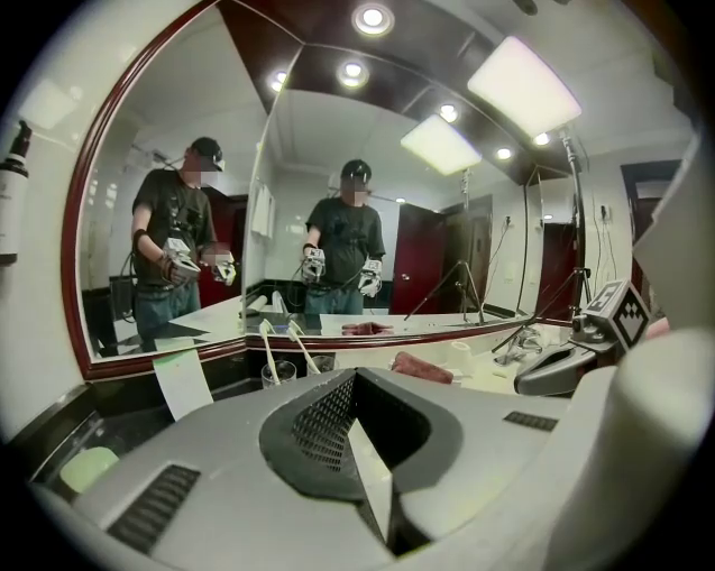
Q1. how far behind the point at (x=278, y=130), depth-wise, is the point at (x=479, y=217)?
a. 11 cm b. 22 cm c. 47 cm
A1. c

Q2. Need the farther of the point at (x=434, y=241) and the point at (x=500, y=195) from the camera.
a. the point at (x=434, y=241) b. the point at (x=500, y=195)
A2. a

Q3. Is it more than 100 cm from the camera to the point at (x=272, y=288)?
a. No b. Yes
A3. b

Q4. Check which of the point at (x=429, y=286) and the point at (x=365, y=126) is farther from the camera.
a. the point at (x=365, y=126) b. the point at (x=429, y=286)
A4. b

